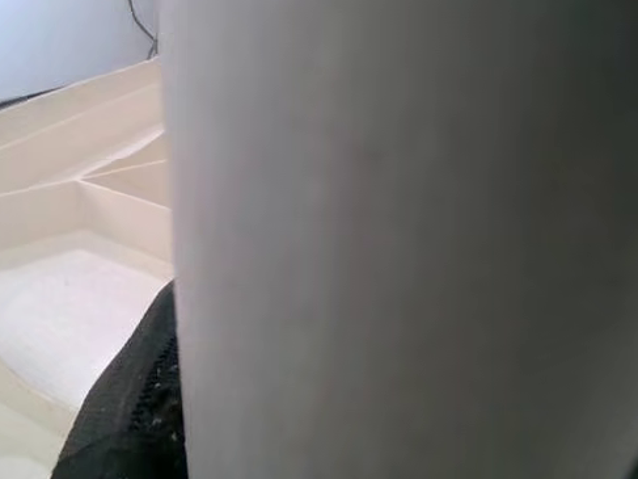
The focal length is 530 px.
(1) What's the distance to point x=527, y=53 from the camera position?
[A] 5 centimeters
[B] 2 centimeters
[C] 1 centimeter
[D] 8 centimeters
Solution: A
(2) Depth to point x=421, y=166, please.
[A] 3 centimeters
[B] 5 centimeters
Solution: B
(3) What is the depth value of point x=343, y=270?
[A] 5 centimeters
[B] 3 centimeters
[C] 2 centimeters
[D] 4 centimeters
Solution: A
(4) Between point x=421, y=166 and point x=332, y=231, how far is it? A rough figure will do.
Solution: 1 centimeter
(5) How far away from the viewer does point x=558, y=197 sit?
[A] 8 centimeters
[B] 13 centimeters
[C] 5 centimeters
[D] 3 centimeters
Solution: C
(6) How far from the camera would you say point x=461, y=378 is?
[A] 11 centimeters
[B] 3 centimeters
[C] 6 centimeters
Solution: C
